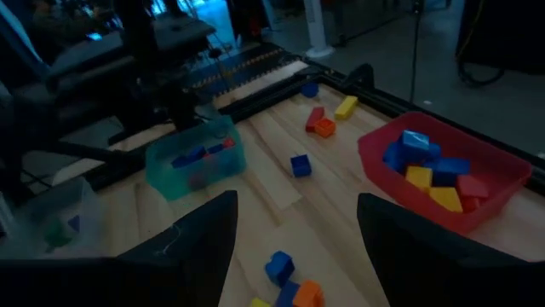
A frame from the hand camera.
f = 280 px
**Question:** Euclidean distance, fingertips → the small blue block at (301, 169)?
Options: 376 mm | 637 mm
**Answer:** 376 mm

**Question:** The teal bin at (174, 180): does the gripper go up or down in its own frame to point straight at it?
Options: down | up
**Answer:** down

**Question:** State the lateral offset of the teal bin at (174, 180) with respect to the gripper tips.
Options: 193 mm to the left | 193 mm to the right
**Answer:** 193 mm to the left

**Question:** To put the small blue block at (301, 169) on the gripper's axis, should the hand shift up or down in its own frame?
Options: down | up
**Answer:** down

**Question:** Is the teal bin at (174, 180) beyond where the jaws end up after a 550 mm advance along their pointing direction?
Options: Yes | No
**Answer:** No

